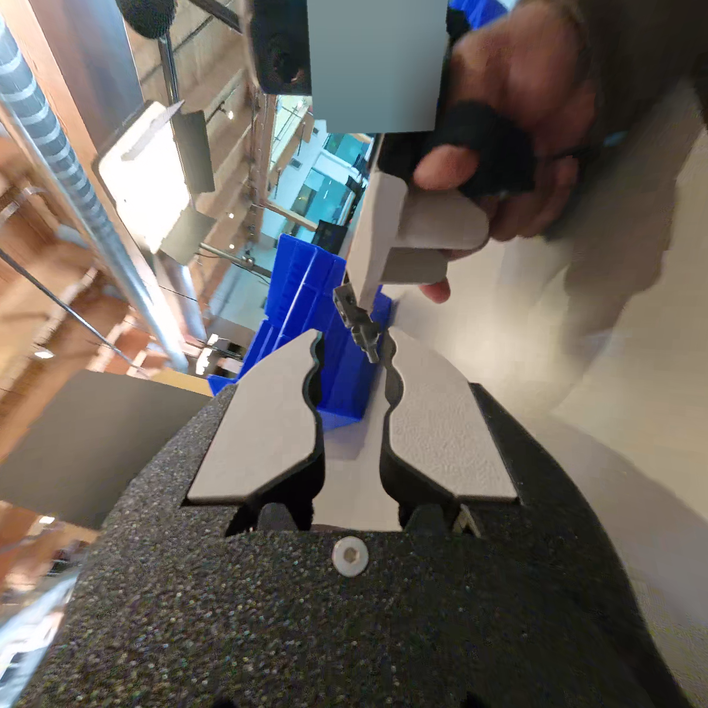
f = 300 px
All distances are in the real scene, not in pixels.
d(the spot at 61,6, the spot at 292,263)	2.594 m
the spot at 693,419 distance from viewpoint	0.093 m
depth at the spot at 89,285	3.794 m
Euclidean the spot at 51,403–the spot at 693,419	0.990 m
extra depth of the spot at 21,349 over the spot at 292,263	2.290 m
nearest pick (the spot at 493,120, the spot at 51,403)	the spot at 493,120
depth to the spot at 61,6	1.614 m
